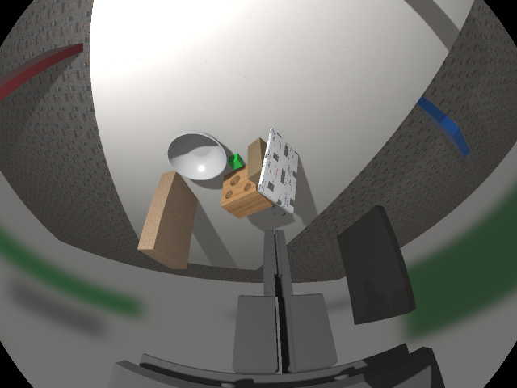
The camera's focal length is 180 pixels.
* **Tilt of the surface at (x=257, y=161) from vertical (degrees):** 0 deg
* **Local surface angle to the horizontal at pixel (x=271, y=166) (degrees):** 73 deg
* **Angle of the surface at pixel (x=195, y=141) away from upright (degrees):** 88 deg
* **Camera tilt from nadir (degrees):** 51 deg
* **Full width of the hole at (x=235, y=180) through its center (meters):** 0.034 m
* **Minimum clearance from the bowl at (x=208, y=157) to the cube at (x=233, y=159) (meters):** 0.016 m
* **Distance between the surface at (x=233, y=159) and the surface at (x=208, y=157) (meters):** 0.072 m
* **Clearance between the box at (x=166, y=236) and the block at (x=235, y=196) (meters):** 0.129 m
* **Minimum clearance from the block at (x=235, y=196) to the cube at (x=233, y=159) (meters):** 0.017 m
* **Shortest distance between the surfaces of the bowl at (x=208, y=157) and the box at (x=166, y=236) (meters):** 0.043 m
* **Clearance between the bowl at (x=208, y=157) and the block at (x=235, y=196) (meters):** 0.046 m
